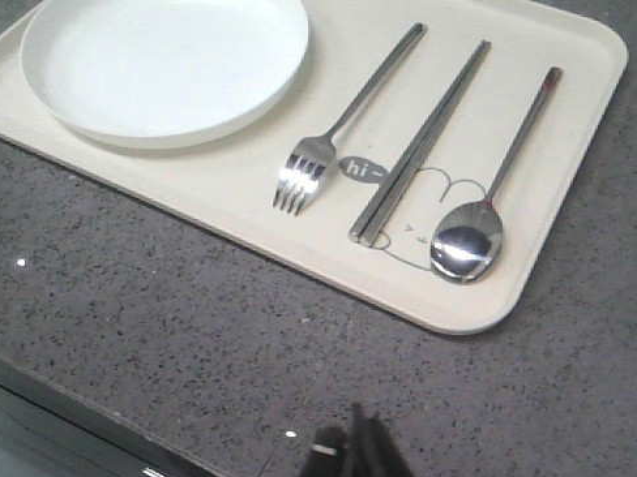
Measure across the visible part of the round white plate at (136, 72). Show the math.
Real span ≈ 17.2 cm
Opposite edges: (24, 74), (295, 74)
Span in the image = 295 - 24 = 271 px
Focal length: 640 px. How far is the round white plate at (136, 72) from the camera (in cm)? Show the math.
Distance = focal length * real span / span in the image = 640 * 17.2 / 271 = 40.6 cm
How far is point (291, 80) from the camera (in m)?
0.404
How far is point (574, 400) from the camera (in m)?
0.309
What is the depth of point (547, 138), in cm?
39.7
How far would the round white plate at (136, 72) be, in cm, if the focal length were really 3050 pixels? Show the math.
Distance = focal length * real span / span in the image = 3050 * 17.2 / 271 = 193.6 cm
